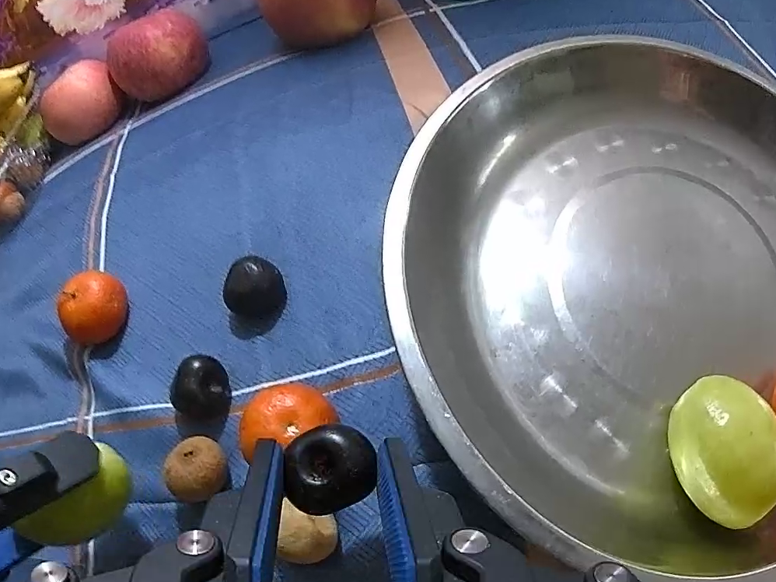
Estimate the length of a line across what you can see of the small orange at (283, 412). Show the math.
True size ≈ 3.3 cm
Edge pixels: (239, 433), (323, 395)
Size in pixels = √((323 − 239)² + (433 − 395)²) = 92 px
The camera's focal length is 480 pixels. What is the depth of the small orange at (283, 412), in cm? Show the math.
Distance = focal length × true size / size in pixels = 480 × 3.3 / 92 = 17.2 cm
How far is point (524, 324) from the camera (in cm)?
17.0
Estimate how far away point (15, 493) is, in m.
0.118
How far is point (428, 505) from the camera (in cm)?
9.3
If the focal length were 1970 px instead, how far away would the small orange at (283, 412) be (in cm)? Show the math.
Distance = focal length × true size / size in pixels = 1970 × 3.3 / 92 = 70.7 cm
